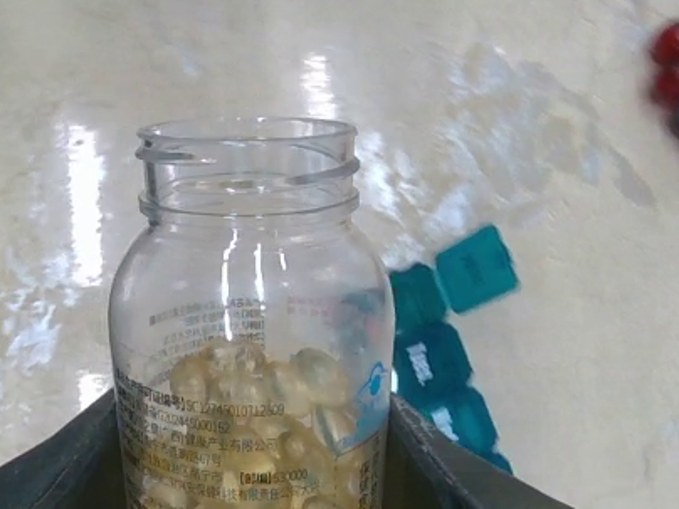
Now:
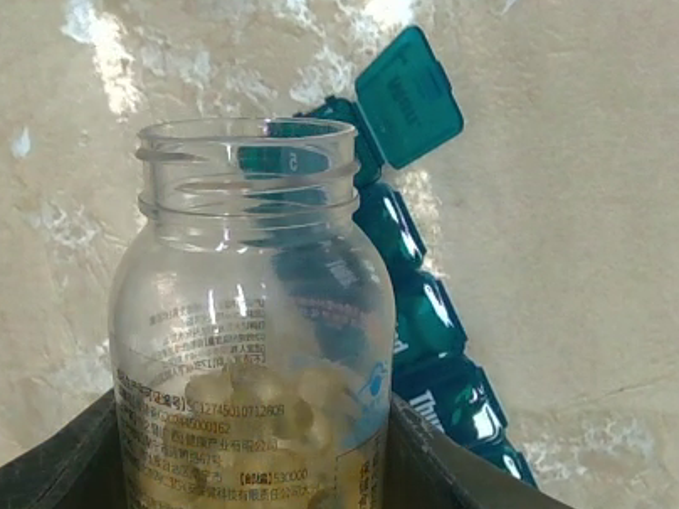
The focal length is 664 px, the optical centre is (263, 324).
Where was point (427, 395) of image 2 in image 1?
hidden
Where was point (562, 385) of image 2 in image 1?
[553, 487]
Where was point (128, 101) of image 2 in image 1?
hidden
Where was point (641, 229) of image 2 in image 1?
[605, 381]
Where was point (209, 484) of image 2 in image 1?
moved
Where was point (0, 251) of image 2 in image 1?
hidden
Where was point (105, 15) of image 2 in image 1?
hidden
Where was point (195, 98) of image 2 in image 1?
hidden
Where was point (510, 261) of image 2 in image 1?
[518, 392]
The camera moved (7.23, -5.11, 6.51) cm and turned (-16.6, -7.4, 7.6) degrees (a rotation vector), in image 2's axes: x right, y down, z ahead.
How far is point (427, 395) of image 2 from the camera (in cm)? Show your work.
Match in image 1: hidden, so can't triangulate
Depth ≈ 19.8 cm
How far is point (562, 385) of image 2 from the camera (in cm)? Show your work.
Match in image 1: (553, 487)
Lens distortion: small
With the camera's turn undone = (553, 487) rotated by (16.6, 7.4, -7.6) degrees = (662, 249)
Shift in y = 249 − 385 = -136 px
Pixels from centre = 249 − 324 = -75 px
Depth = (focal length × move down − pixels from centre × move ahead) ÷ shift = (664 × (-5.11) − (-75) × 6.51) ÷ (-136) = (-3393.04 − (-488.25)) ÷ (-136) = -2904.79 ÷ (-136) = 21.4 cm
